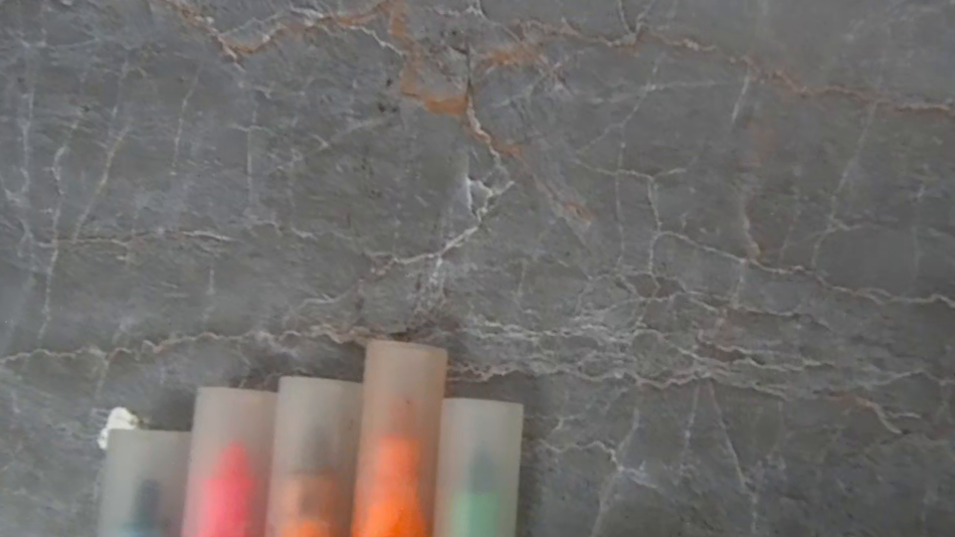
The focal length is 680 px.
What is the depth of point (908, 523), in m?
0.13
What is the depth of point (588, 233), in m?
0.14
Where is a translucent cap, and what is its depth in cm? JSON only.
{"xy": [305, 482], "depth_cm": 12.5}
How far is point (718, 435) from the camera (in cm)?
13.0
